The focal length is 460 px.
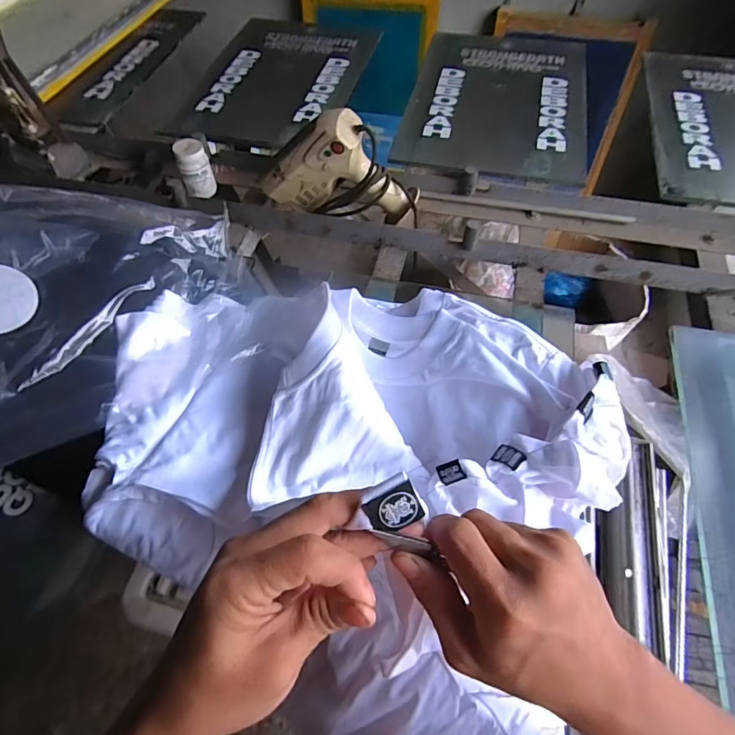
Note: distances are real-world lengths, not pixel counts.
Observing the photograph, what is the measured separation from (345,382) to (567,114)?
92.3 centimetres

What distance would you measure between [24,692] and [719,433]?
1.765m

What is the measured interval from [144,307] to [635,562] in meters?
1.038

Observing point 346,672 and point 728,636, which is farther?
point 728,636

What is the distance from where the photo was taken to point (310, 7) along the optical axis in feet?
5.999

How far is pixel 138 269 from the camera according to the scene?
0.603 m

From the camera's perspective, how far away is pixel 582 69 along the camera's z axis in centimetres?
114.8

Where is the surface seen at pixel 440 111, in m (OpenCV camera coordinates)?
(0.171, -0.595, 1.073)

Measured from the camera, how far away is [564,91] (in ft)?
3.586

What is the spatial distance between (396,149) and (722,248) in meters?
0.653

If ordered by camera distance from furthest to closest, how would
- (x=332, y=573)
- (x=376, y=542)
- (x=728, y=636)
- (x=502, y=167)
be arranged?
1. (x=502, y=167)
2. (x=728, y=636)
3. (x=376, y=542)
4. (x=332, y=573)

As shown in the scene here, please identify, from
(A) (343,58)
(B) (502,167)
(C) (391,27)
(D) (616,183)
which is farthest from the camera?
(D) (616,183)

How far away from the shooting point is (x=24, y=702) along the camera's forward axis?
1265mm

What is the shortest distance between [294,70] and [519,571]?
1.355 meters

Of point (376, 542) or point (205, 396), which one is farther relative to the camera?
point (205, 396)

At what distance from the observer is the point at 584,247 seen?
1.676 meters

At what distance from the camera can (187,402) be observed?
554 millimetres

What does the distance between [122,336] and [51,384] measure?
9.3 centimetres

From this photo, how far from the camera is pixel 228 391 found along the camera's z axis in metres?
0.570

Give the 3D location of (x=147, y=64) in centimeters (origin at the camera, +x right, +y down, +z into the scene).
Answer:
(-61.3, -84.2, 128.7)

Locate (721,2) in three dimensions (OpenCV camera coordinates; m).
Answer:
(1.083, -1.118, 1.415)

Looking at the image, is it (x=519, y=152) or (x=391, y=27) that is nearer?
(x=519, y=152)

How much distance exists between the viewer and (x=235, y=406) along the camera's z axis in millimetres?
558
